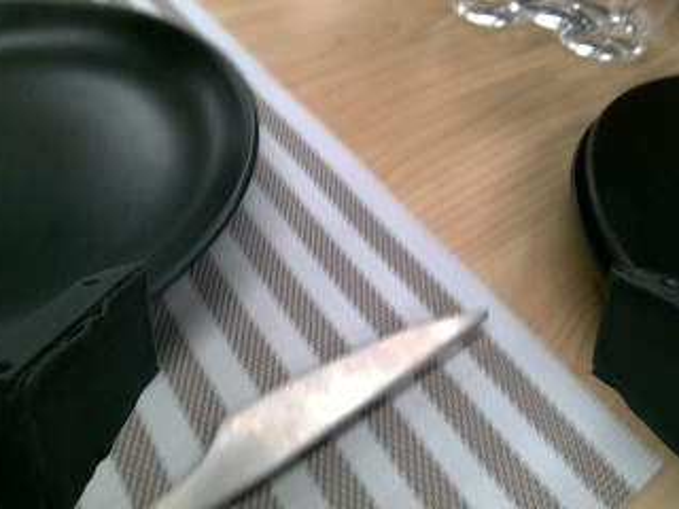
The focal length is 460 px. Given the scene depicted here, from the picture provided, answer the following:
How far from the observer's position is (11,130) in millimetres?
199

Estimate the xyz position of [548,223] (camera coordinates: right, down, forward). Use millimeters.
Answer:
(93, -14, 206)

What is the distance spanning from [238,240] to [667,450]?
0.17 metres

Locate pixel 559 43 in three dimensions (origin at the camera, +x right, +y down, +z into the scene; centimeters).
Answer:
(14.6, -14.1, 30.7)

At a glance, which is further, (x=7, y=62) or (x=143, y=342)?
(x=7, y=62)

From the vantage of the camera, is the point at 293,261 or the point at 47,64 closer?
the point at 293,261

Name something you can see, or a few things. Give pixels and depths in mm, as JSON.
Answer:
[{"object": "knife", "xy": [329, 408], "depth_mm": 141}]

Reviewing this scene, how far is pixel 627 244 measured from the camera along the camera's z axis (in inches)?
5.95

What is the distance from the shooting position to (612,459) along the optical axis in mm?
146

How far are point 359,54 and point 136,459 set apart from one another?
24.2 centimetres

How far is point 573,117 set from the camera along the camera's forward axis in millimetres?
258

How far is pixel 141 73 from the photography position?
0.733 feet

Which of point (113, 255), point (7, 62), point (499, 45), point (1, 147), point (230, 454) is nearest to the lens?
point (230, 454)

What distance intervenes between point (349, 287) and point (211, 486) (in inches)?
3.21

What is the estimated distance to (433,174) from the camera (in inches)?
8.60

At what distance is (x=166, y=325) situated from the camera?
6.24 inches

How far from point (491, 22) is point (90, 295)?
32.5 cm

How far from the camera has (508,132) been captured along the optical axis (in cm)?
24.3
